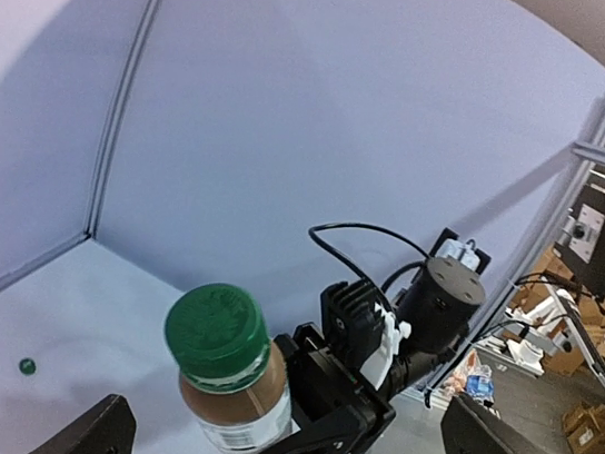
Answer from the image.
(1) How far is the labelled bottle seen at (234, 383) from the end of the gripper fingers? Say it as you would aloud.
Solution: Five centimetres.
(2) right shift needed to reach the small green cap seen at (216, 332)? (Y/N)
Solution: N.
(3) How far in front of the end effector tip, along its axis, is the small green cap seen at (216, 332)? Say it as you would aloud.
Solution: Four centimetres.
